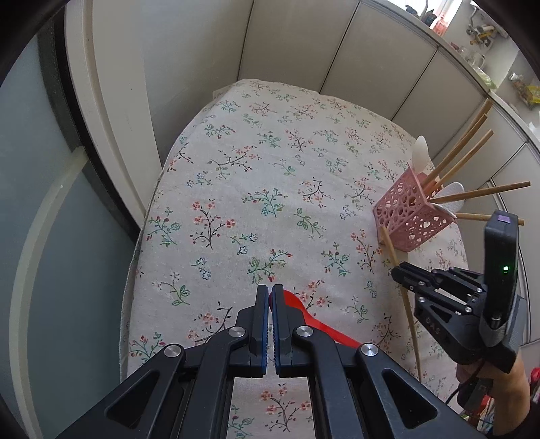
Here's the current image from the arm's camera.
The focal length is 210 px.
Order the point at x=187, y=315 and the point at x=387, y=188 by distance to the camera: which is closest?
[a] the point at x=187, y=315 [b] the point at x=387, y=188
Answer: [a] the point at x=187, y=315
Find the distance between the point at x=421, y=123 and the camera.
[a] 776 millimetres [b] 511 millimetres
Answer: [a] 776 millimetres
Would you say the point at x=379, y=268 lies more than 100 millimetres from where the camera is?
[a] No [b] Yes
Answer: [b] Yes
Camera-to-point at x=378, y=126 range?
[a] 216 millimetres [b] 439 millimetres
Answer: [b] 439 millimetres
